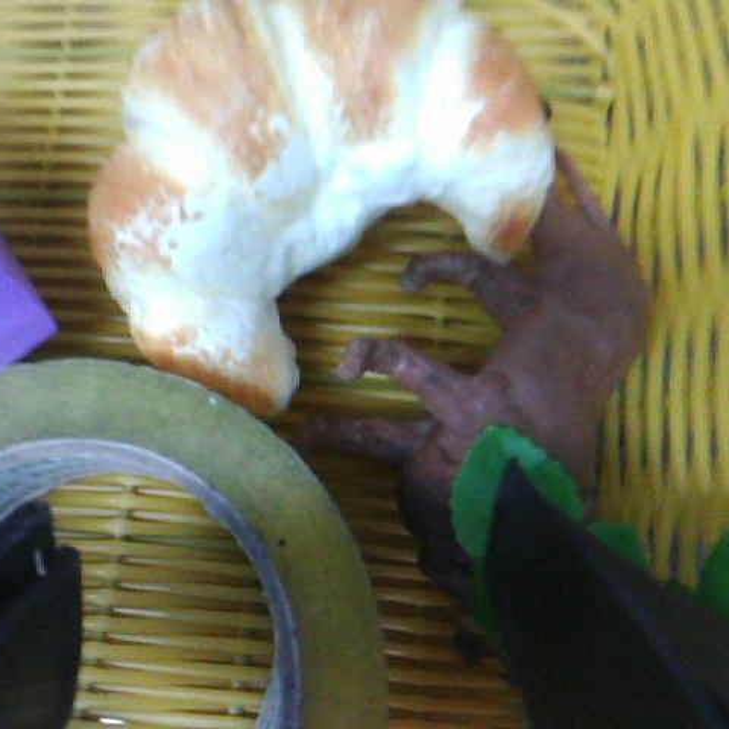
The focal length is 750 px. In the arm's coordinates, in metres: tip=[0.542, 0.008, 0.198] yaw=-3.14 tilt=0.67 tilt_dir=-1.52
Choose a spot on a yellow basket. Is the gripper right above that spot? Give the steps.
Yellow basket: at (9, 84)
Spot straight below the gripper: (285, 556)
Error right in the picture ≈ -0.074 m
Error up in the picture ≈ 0.128 m
Picture right, in the arm's axes = (cos(yaw), sin(yaw)) = (cos(-3.14), sin(-3.14)) = (-1.000, -0.002)
Picture up, in the arm's axes = (-sin(yaw), cos(yaw)) = (0.002, -1.000)
Move = error right × picture right + error up × picture up = -0.074 × (-1.000, -0.002) + 0.128 × (0.002, -1.000) = (0.074, -0.128) m
Goal = tip + move = (0.542, 0.008) + (0.074, -0.128) = (0.616, -0.120) m
Distance to move = √(0.074² + (-0.128)²) = 0.148 m
Lined up (within 0.02 m)? 0.148 ≥ 0.02, so no
